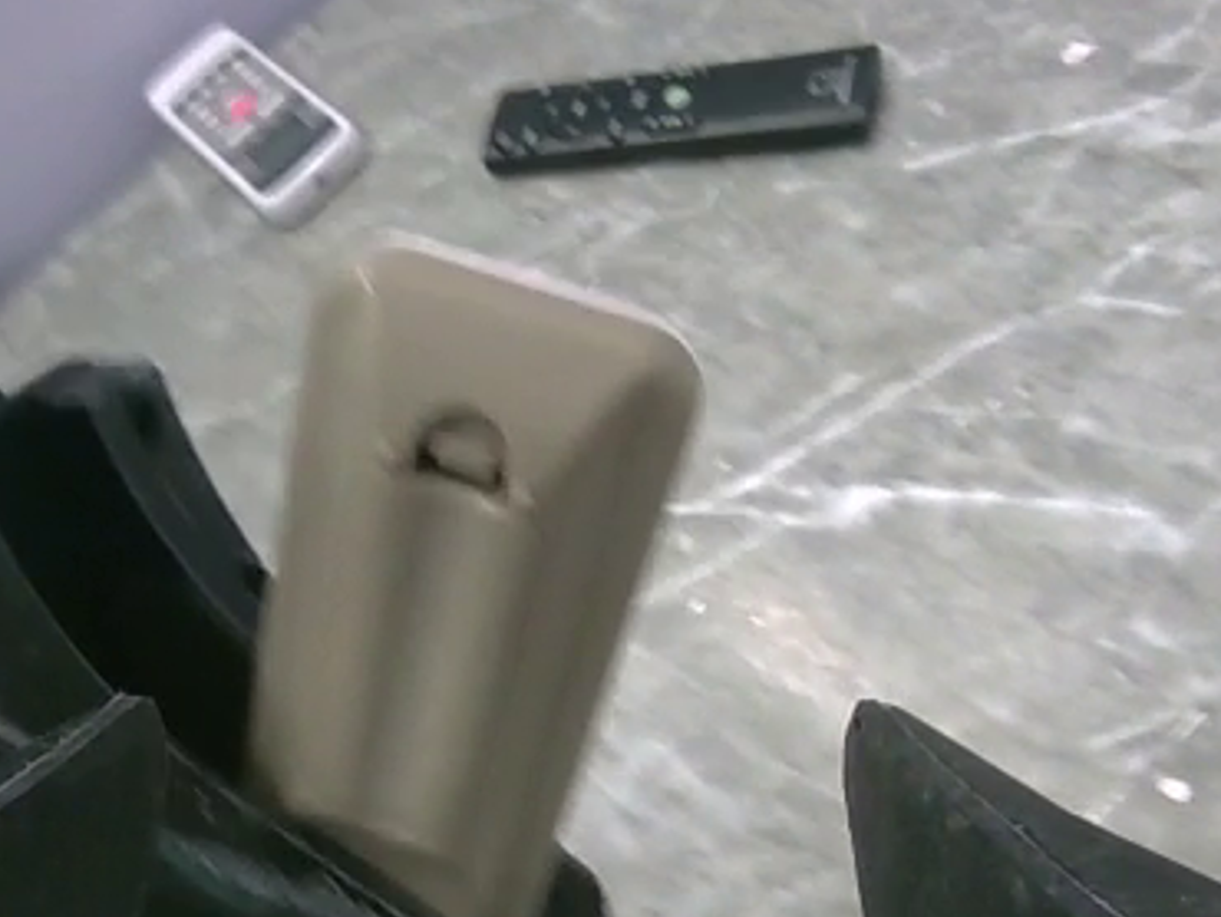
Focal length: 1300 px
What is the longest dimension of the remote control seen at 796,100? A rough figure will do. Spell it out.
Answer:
one hundred fifty-three millimetres
